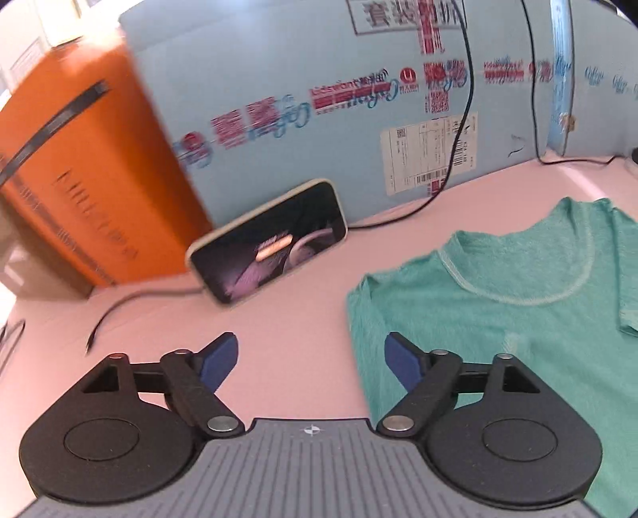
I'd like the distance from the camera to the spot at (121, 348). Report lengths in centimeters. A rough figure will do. 28 cm.
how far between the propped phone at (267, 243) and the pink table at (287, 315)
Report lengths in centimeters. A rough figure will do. 7 cm.
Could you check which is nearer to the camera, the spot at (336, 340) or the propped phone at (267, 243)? The spot at (336, 340).
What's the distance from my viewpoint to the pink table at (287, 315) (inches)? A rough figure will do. 10 in.
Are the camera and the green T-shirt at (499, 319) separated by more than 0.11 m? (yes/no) Yes.
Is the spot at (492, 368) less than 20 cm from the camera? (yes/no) Yes.
